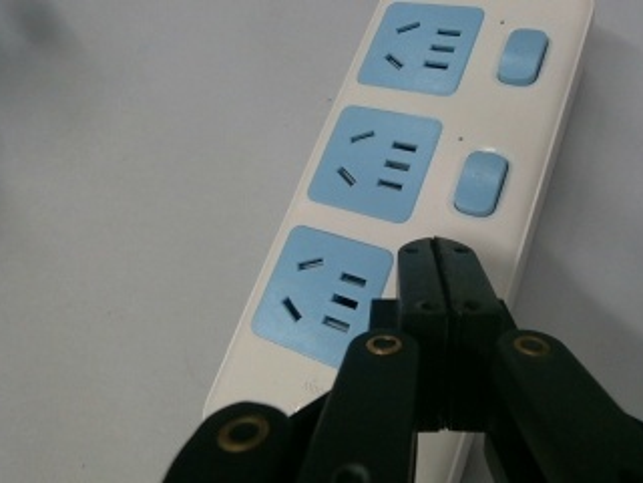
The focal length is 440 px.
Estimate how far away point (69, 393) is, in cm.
17.0
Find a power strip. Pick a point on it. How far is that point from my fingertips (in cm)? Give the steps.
Where the fingertips would meet: pixel (421, 266), depth ≈ 11.2 cm
Power strip: pixel (431, 164), depth ≈ 12.5 cm
Ahead = object depth - fingertip depth = 12.5 - 11.2 = 1.3 cm
Right of the fingertips ≈ 0.4 cm
Down from the fingertips ≈ -2.8 cm
Distance = √(ahead² + right² + down²) = √(1.3² + 0.4² + (-2.8)²) = 3.1 cm
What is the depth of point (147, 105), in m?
0.21
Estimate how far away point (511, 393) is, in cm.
6.1
